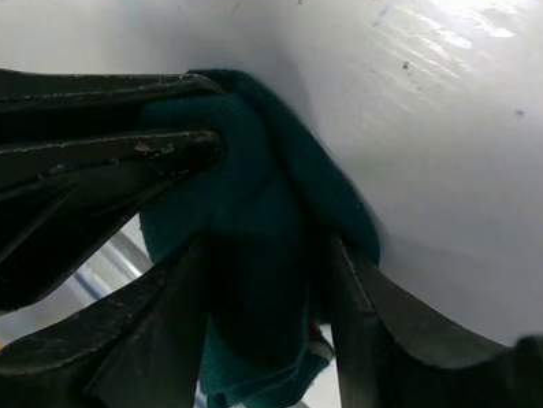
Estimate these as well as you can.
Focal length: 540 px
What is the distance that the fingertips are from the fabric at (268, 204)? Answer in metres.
Something like 0.017 m.
